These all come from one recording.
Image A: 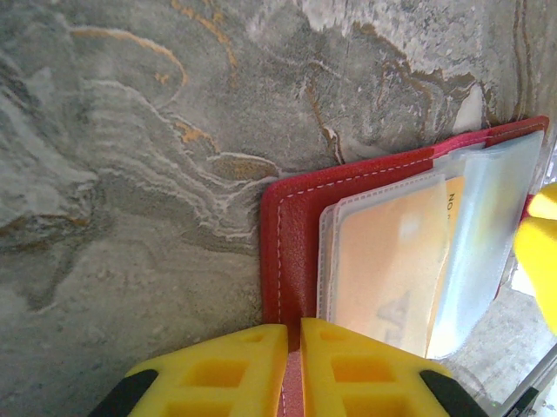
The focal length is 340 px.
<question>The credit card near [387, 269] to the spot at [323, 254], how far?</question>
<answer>25 mm</answer>
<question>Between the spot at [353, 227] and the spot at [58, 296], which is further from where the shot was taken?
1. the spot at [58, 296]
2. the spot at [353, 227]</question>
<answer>2. the spot at [353, 227]</answer>
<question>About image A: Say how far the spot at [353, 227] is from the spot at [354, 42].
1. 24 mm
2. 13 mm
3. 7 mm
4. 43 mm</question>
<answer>4. 43 mm</answer>
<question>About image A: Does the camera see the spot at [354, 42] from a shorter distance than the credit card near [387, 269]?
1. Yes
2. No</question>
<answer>1. Yes</answer>
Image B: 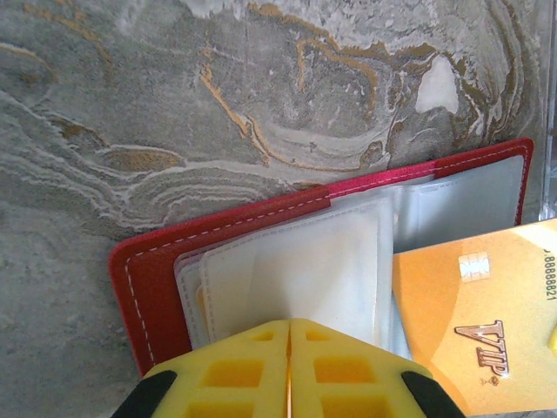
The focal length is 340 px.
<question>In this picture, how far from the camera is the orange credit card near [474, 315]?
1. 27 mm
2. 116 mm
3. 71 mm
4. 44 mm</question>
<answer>2. 116 mm</answer>
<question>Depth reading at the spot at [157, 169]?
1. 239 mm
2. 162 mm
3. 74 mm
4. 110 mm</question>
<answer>3. 74 mm</answer>
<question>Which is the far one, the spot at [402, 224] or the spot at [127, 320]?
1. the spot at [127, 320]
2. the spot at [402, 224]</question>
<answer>2. the spot at [402, 224]</answer>
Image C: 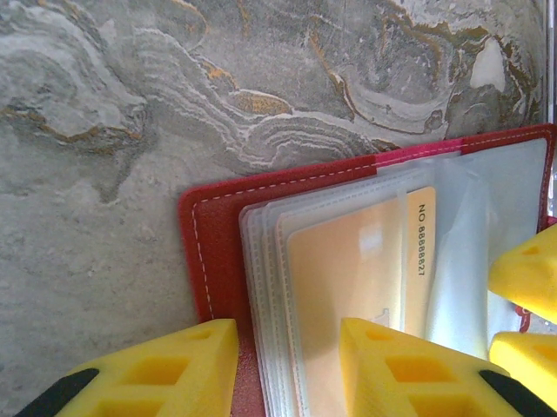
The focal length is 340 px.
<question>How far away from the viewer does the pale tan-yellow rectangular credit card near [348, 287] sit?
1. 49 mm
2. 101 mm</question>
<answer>2. 101 mm</answer>
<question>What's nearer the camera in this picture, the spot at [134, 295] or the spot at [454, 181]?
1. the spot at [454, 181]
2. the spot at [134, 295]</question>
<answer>2. the spot at [134, 295]</answer>
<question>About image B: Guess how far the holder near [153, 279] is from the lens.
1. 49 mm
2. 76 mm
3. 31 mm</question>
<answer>2. 76 mm</answer>
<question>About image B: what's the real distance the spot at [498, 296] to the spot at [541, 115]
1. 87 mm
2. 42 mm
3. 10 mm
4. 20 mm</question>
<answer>1. 87 mm</answer>
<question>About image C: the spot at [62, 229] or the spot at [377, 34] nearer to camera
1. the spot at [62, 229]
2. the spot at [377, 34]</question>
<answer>1. the spot at [62, 229]</answer>
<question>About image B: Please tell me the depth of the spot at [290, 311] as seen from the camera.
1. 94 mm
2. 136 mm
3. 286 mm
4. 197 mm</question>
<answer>1. 94 mm</answer>
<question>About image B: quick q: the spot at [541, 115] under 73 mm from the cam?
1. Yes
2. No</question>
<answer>2. No</answer>
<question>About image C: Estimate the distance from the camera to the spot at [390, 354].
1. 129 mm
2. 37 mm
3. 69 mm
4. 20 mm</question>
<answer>3. 69 mm</answer>
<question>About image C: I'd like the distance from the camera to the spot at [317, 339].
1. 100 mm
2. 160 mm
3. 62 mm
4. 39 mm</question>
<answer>1. 100 mm</answer>
